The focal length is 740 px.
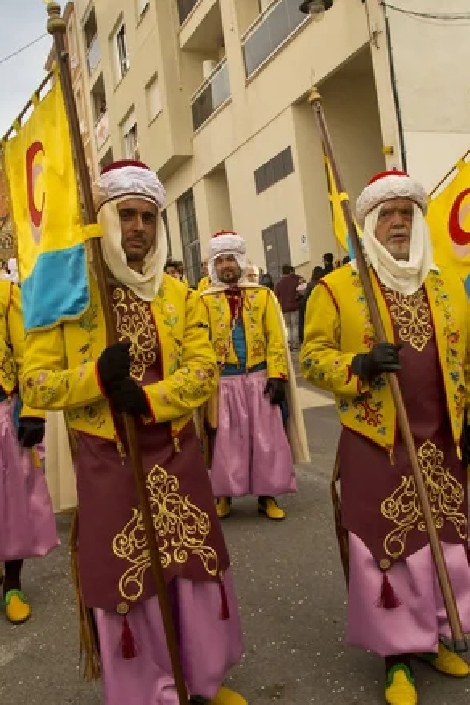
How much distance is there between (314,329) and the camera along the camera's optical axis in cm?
301

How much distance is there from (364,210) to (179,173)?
17434 mm

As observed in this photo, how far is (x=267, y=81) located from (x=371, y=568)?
43.6 feet

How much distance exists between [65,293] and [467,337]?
161cm

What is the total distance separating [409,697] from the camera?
272cm

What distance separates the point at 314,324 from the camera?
3009mm

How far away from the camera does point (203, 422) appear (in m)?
5.51

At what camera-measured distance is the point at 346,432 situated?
3.04 metres

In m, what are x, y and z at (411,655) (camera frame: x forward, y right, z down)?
(3.05, 0.71, 1.23)

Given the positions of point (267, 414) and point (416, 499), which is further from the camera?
point (267, 414)

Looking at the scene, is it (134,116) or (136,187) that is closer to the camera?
(136,187)

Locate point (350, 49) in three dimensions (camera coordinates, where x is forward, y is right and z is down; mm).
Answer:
(11979, 1839, -4860)

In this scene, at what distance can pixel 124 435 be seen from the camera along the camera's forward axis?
2593mm

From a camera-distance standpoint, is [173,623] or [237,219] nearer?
[173,623]

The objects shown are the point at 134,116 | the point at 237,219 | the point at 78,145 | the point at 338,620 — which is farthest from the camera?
the point at 134,116

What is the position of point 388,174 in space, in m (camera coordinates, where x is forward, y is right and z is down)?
(3.09, 0.63, -0.73)

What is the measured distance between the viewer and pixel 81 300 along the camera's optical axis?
2.55 m

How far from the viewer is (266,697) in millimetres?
2912

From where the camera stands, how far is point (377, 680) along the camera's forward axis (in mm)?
2987

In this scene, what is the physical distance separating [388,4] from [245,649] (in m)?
10.6

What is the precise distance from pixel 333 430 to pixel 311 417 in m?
0.98

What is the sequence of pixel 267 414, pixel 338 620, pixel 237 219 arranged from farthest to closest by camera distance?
1. pixel 237 219
2. pixel 267 414
3. pixel 338 620

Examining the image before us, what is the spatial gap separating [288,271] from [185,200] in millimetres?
7161
